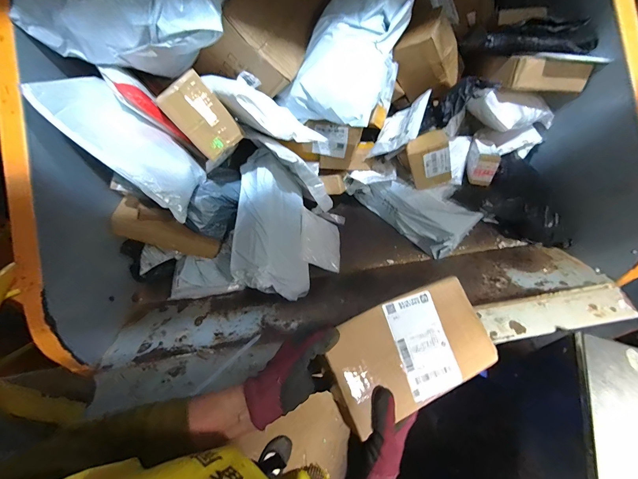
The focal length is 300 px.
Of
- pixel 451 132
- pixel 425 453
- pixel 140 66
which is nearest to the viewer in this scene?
pixel 140 66

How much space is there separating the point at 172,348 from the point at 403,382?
1.318 ft

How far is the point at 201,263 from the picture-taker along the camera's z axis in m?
0.678

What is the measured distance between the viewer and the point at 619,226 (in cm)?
58.8

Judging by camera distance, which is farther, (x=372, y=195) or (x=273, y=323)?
(x=372, y=195)

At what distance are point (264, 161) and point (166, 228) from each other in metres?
0.257

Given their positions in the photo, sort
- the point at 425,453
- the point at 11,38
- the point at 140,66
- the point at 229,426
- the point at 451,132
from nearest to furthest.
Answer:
the point at 229,426 < the point at 11,38 < the point at 140,66 < the point at 451,132 < the point at 425,453

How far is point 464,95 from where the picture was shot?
0.577m

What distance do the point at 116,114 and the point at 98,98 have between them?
0.037m

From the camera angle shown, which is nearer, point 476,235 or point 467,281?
point 467,281

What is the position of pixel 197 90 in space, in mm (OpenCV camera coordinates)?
(-202, -247, 505)

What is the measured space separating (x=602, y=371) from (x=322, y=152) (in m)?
0.632

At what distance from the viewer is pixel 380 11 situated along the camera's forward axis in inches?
21.22

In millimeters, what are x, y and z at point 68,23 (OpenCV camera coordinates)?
(-393, -338, 478)

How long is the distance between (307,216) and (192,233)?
10.35 inches

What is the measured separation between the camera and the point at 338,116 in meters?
0.570

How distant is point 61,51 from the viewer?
1.667 ft

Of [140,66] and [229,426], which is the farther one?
[140,66]

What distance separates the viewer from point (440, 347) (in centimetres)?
42.4

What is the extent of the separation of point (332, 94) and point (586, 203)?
0.575 metres

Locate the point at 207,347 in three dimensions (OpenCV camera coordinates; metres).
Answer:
(-0.202, 0.194, 0.549)

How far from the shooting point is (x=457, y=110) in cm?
58.4

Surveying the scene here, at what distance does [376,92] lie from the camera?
549mm
